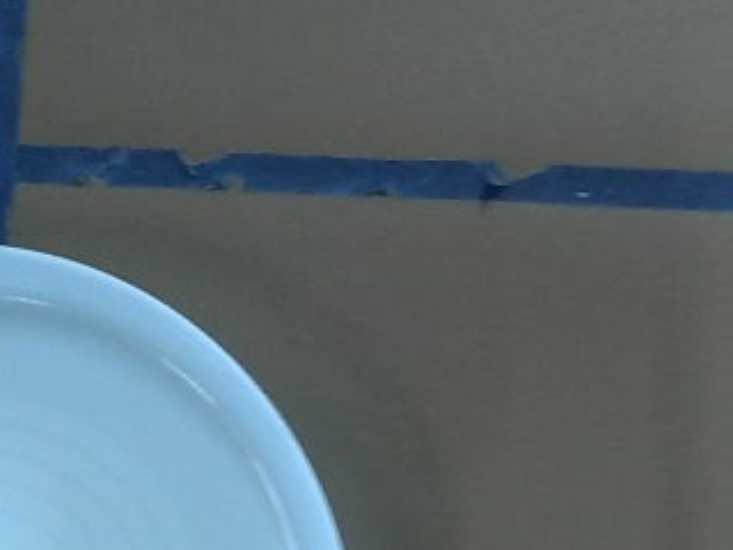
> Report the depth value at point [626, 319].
26.1 centimetres
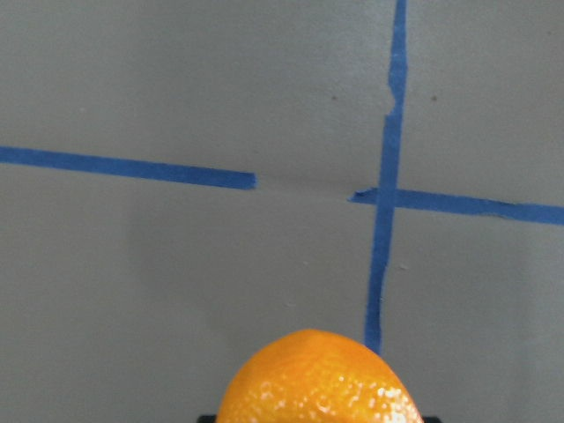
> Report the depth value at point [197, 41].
23.6 centimetres
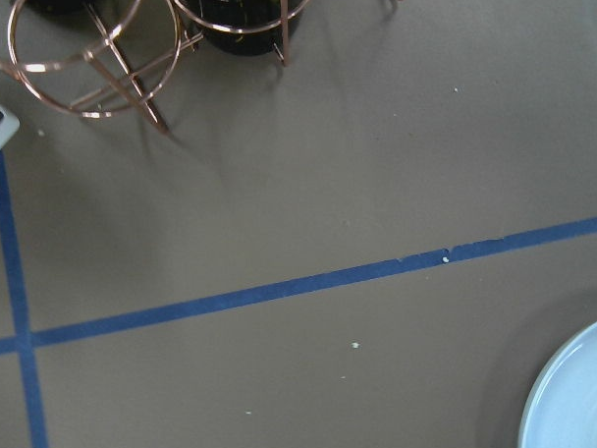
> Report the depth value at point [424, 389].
28.3 centimetres
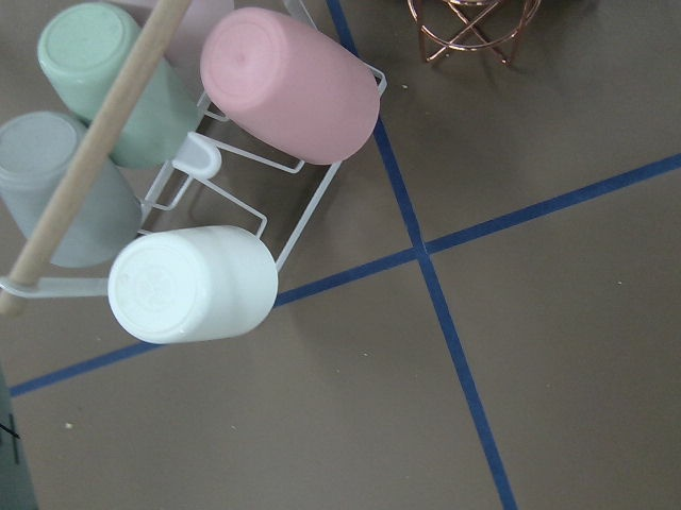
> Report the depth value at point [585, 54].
36.3 centimetres
